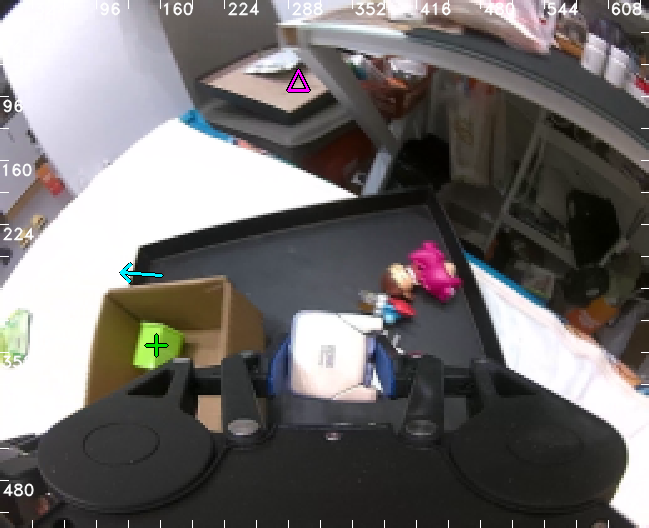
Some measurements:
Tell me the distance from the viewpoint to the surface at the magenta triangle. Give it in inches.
Approximately 26.4 in

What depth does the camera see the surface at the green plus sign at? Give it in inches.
Approximately 10.1 in

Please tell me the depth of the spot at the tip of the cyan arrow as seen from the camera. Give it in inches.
Approximately 15.1 in

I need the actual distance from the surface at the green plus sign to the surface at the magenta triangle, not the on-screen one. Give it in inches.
Approximately 27.7 in

